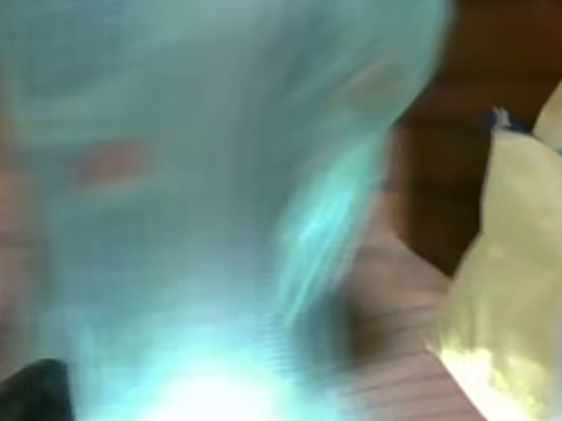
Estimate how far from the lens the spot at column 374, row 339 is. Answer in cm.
Roughly 16.0 cm.

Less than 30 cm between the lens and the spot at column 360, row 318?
Yep.

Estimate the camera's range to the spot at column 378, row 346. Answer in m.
Around 0.161 m.

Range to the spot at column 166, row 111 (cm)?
The camera is 10.8 cm from the spot at column 166, row 111.

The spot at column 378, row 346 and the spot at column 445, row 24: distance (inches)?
approx 2.7 in

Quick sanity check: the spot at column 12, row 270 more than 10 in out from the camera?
Nope.

